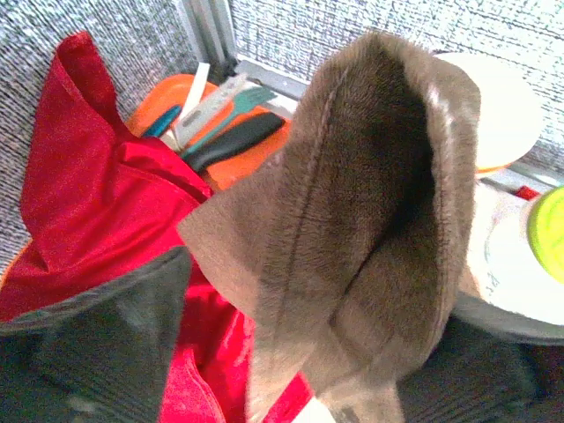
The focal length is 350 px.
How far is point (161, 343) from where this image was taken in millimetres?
116

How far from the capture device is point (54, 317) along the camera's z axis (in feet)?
0.244

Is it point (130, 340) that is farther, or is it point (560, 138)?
point (560, 138)

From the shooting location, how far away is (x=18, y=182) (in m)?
0.305

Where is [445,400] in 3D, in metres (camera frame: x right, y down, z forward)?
(0.037, 0.043, 0.078)

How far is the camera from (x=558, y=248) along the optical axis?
238mm

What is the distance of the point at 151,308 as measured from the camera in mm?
107

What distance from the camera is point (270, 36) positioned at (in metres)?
0.397

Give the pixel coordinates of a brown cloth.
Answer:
(370, 220)

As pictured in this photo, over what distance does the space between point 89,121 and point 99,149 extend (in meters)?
0.026

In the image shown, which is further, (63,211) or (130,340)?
(63,211)

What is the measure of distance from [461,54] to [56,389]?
362 mm

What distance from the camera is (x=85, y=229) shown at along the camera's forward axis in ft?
1.070

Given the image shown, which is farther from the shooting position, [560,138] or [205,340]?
[560,138]

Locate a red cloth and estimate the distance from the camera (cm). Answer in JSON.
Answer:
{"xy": [97, 203], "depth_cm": 32.9}

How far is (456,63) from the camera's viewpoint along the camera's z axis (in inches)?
11.99

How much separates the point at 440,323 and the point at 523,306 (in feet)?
0.956

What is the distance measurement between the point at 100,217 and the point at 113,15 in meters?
0.186

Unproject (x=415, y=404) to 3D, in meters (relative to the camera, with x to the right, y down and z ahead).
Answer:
(0.037, 0.053, 0.096)
